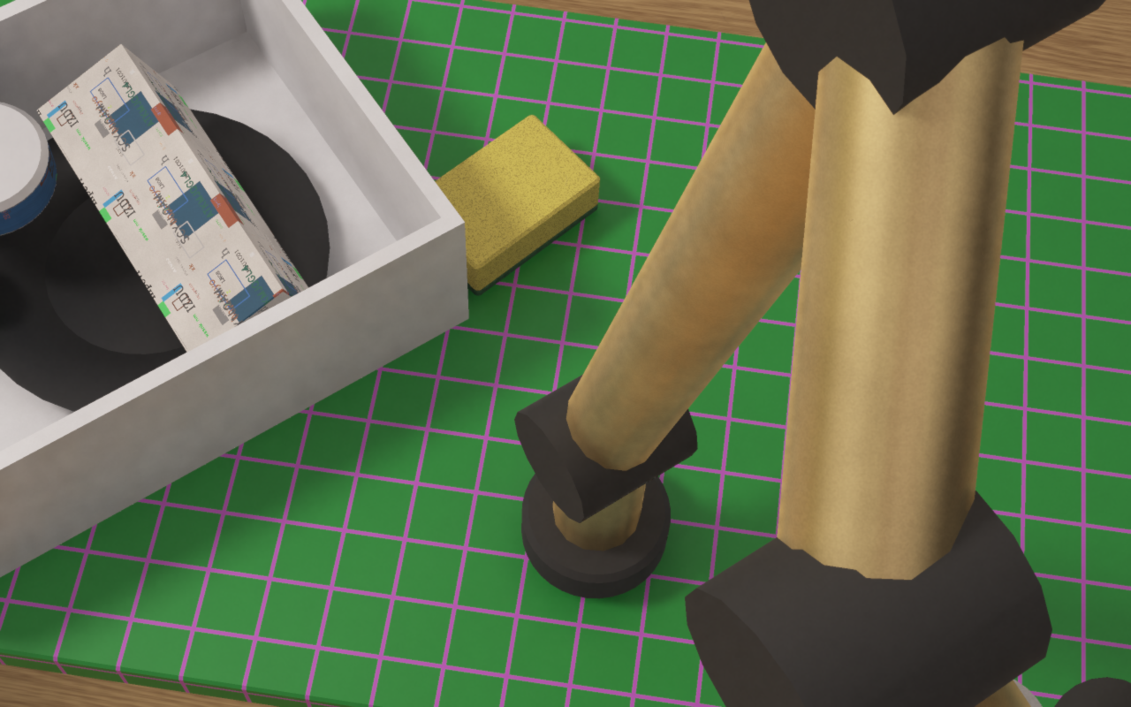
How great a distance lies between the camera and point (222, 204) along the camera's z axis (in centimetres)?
102.9

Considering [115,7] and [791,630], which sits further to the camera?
[115,7]

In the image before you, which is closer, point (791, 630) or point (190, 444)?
point (791, 630)

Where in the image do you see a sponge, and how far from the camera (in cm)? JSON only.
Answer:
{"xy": [518, 199], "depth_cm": 112.7}

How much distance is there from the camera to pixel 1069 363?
112.4 cm

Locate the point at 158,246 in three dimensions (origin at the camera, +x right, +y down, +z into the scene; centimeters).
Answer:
(-25.0, -6.6, 103.3)

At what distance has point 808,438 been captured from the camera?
1.495ft

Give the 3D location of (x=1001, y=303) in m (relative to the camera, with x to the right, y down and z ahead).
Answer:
(0.297, -0.034, 1.145)

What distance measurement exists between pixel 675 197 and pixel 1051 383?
284 millimetres

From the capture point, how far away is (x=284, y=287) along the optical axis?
1015 mm

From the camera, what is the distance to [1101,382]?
111.8cm

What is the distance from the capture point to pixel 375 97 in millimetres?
1210

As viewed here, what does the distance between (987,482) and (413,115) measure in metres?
0.473

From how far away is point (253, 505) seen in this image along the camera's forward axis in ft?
3.474

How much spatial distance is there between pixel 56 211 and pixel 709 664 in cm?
78.3

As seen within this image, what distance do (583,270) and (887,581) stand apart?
712mm

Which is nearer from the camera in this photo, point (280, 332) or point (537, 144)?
point (280, 332)

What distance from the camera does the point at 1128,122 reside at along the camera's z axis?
1.219m
